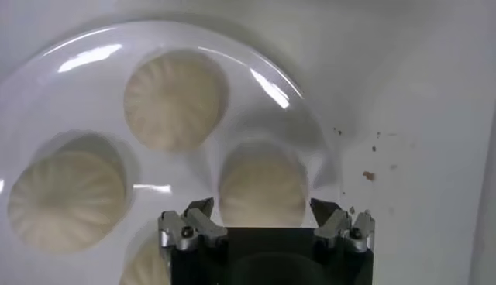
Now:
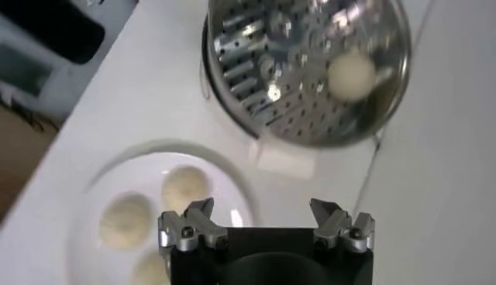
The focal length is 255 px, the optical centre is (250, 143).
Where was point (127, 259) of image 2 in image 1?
[69, 266]
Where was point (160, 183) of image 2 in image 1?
[100, 107]
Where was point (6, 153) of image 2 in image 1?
out of view
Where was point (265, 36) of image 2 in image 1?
out of view
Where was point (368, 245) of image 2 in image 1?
on the gripper
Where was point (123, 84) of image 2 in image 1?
out of view
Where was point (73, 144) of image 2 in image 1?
out of view
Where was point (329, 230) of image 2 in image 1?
on the gripper
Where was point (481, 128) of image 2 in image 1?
out of view
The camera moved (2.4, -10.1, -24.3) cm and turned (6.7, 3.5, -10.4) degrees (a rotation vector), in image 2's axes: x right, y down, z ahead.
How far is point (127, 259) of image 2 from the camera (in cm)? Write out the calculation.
Same point in image 1: (69, 266)
Lens distortion: small
Corrected for the turn = (69, 266) rotated by (-6.7, -3.5, 10.4) degrees = (8, 271)
Disparity in x = 8 - 127 = -119 px
Pixels from centre = 8 - 250 = -242 px
Depth = (focal length * move right - pixels from centre * move ahead) / disparity = (255 * 2.4 - (-242) * (-24.3)) / (-119) = (612 - 5880.6) / (-119) = -5268.6 / (-119) = 44.3 cm
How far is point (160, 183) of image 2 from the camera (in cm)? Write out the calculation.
Same point in image 1: (100, 107)
Lens distortion: small
Corrected for the turn = (100, 107) rotated by (-6.7, -3.5, 10.4) degrees = (88, 108)
Disparity in y = 108 - 183 = -75 px
Pixels from centre = 108 - 143 = -35 px
Depth = (focal length * move down - pixels from centre * move ahead) / disparity = (255 * (-10.1) - (-35) * (-24.3)) / (-75) = (-2575.5 - 850.5) / (-75) = -3426 / (-75) = 45.7 cm
